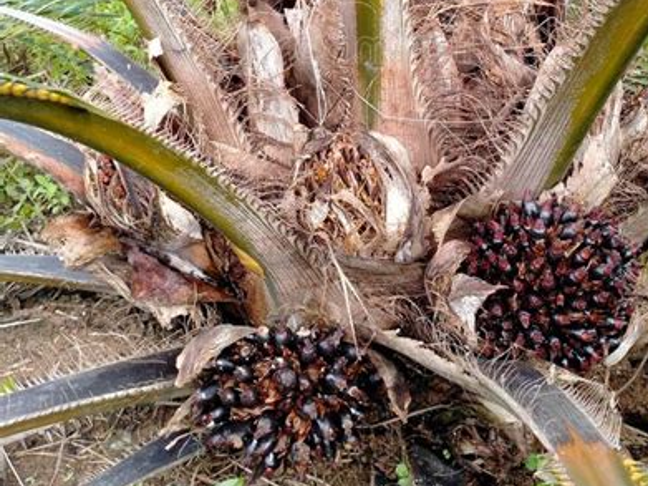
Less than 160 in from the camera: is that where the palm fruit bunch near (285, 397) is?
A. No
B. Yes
B. Yes
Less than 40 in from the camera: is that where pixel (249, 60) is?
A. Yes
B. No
B. No
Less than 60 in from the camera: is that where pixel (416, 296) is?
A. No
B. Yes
A. No
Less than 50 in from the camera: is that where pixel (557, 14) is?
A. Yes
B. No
B. No
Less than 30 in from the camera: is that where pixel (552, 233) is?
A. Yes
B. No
B. No
